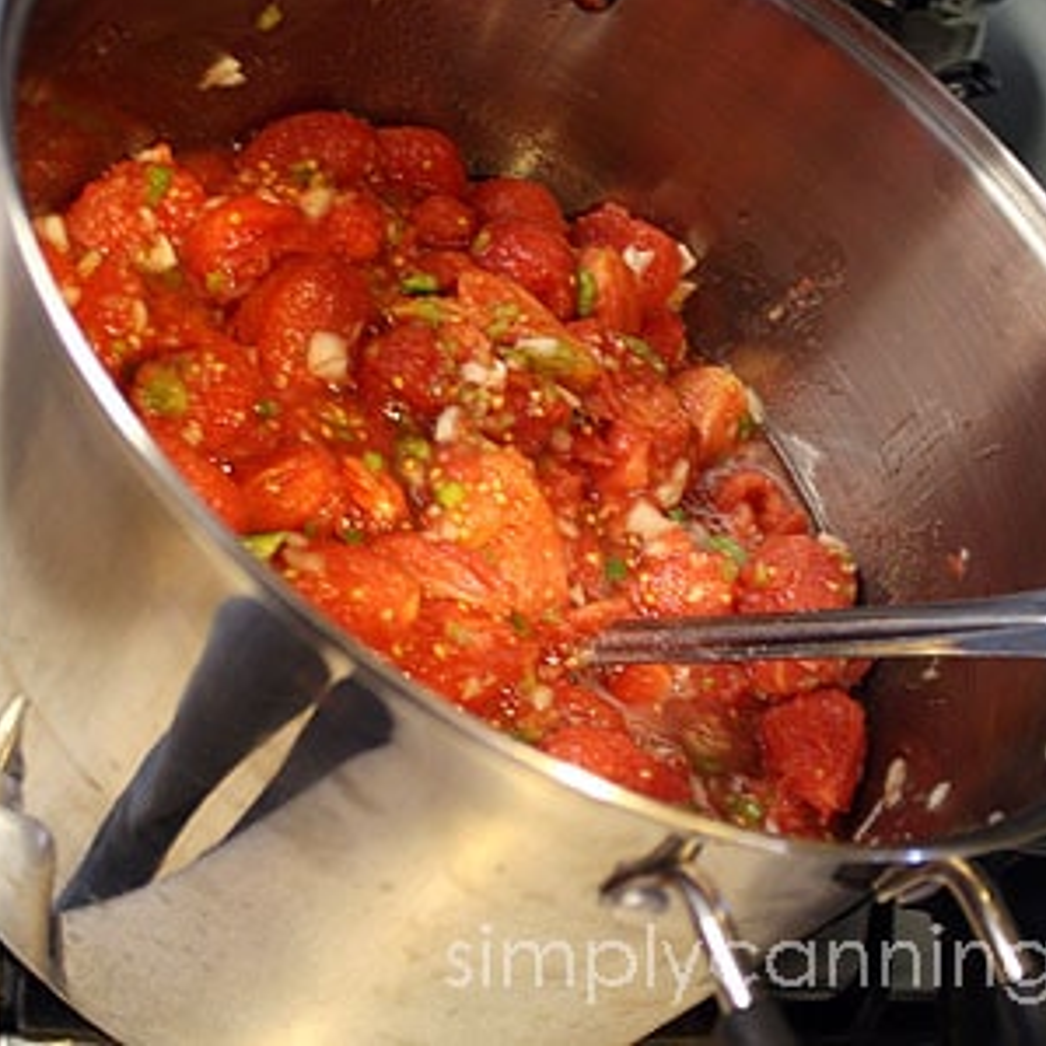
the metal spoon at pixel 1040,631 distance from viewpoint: 27 in
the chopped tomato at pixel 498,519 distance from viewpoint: 34 in
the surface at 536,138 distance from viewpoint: 39 in
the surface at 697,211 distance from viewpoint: 38 in
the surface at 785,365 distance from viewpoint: 38 in
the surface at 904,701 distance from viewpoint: 35 in
